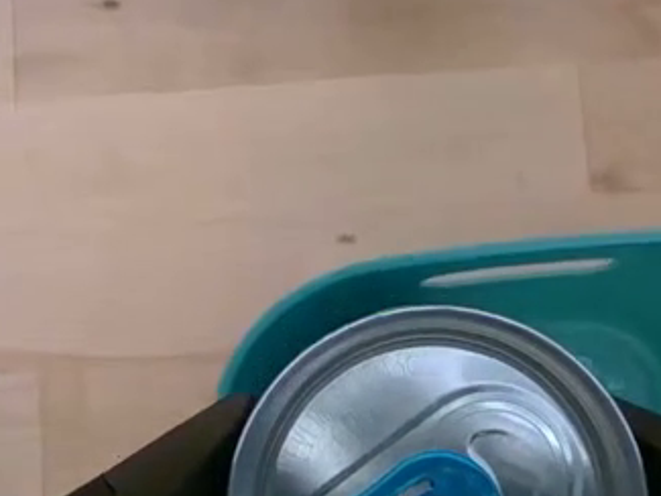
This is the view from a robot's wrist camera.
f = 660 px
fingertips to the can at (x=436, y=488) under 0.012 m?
no

